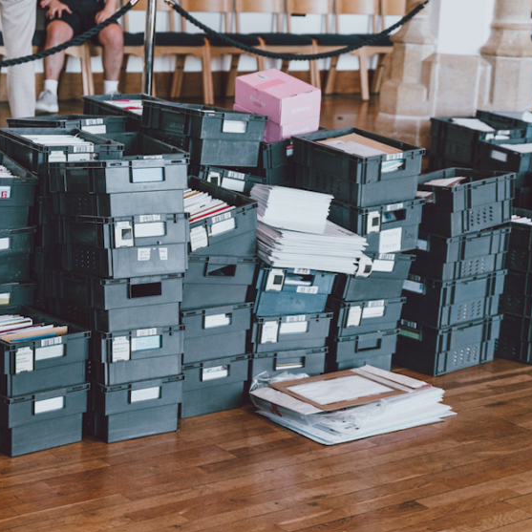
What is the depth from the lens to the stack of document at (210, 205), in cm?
412.1
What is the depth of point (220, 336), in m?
4.070
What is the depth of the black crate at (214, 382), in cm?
412.9
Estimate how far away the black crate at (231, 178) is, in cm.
463.3
